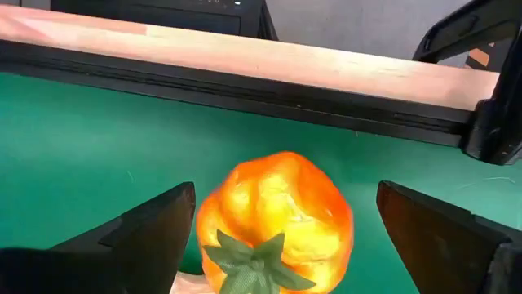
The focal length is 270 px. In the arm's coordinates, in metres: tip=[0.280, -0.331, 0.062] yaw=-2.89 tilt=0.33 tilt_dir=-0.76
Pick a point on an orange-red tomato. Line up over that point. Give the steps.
Orange-red tomato: at (277, 216)
Where the gripper would land: (291, 189)
Offset right in the picture ≈ -0.006 m
Offset up in the picture ≈ -0.011 m
Picture right, in the arm's axes = (cos(yaw), sin(yaw)) = (cos(-2.89), sin(-2.89)) = (-0.969, -0.249)
Picture up, in the arm's axes = (-sin(yaw), cos(yaw)) = (0.249, -0.969)
Move = offset right × picture right + offset up × picture up = -0.006 × (-0.969, -0.249) + (-0.011) × (0.249, -0.969) = (0.003, 0.012) m
New position = tip + move = (0.280, -0.331) + (0.003, 0.012) = (0.283, -0.319) m
Length of the move = √(0.003² + 0.012²) = 0.012 m
Already lined up (within 0.02 m)? 0.012 < 0.02, so yes
